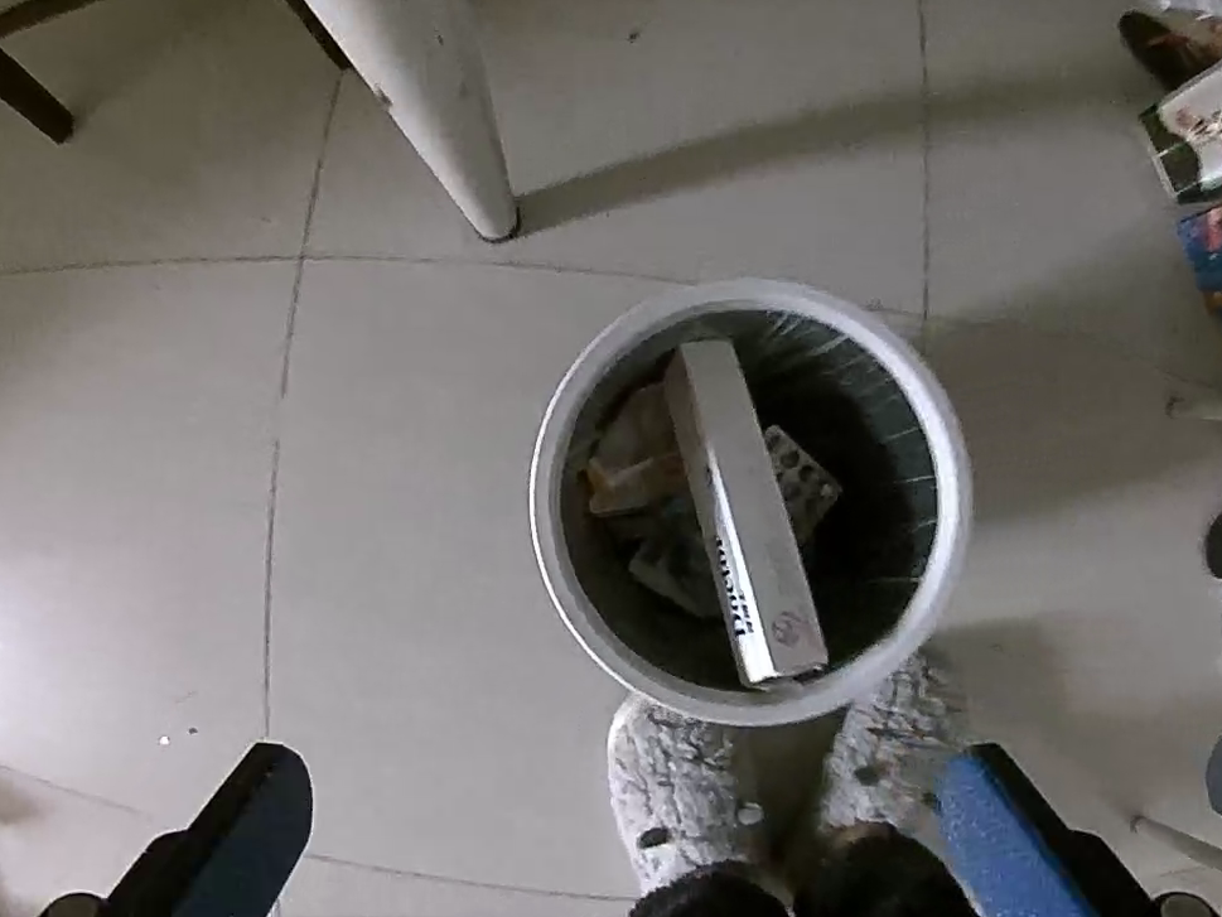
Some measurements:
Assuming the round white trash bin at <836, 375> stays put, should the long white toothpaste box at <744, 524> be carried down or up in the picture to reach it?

up

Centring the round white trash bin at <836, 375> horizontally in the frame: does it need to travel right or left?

left

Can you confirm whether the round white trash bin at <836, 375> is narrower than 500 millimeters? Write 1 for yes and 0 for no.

1

